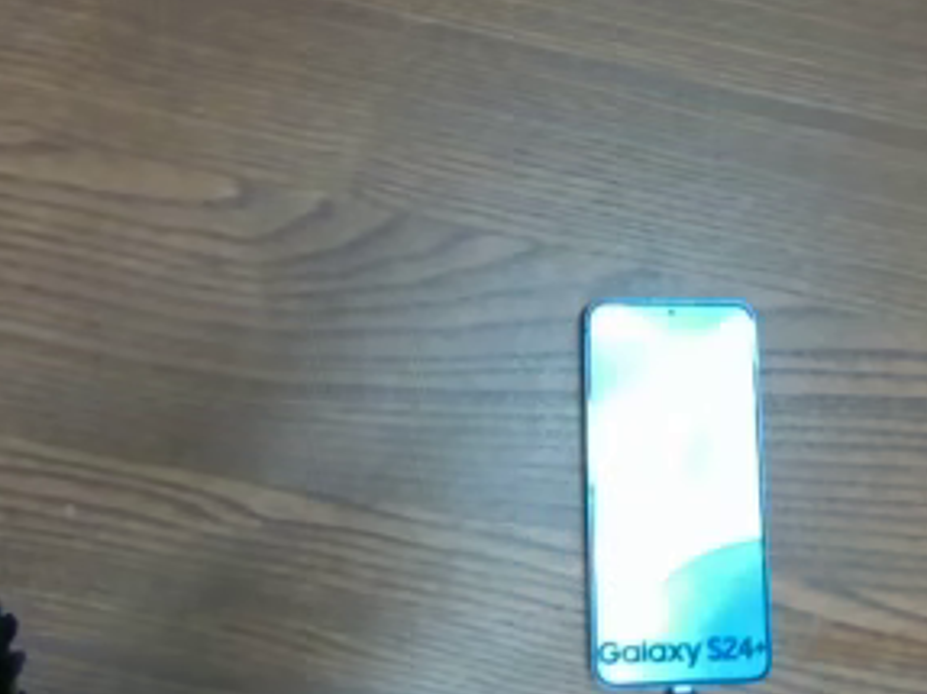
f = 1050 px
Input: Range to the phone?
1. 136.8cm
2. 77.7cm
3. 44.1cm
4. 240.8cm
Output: 3
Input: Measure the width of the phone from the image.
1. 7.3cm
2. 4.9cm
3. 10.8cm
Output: 1
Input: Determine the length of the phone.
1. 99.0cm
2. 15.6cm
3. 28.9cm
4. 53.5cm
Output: 2
